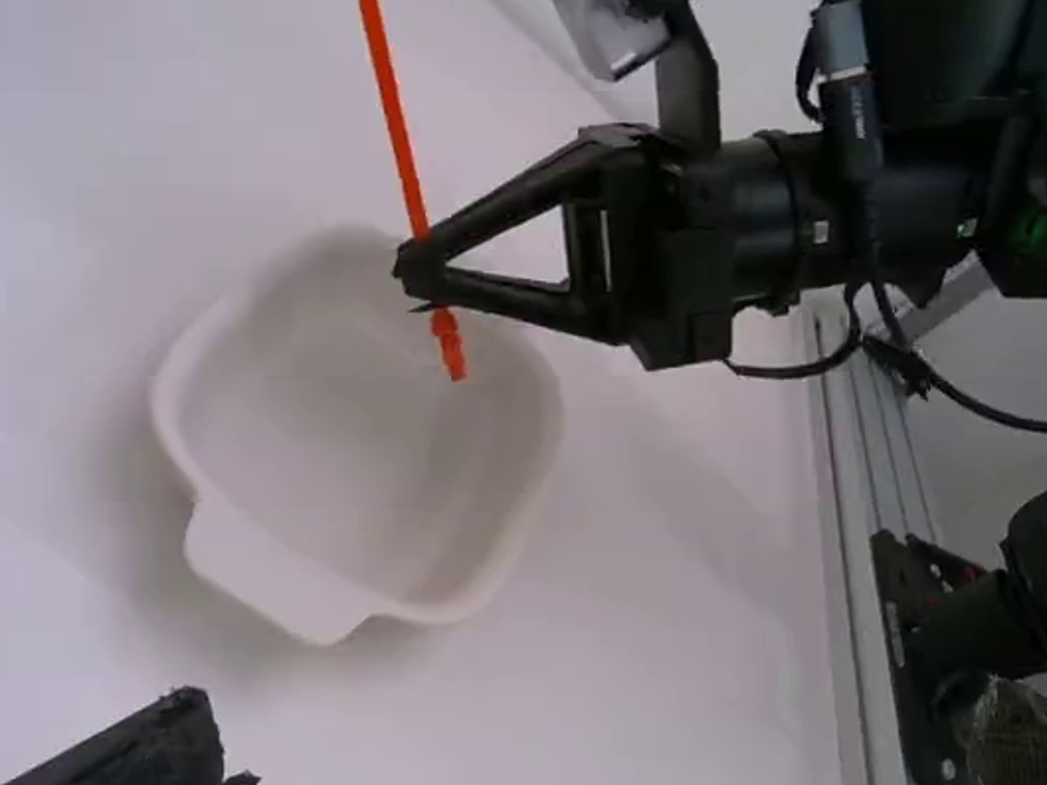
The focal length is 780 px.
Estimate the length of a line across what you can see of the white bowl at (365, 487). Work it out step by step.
Physical size ≈ 14.5 cm
Edges: (187, 332), (509, 563)
Size in the image = sqrt((509 - 187)^2 + (563 - 332)^2) = 396 px
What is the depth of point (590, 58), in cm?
24.9
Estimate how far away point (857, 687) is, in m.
0.474
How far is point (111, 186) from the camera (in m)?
0.334
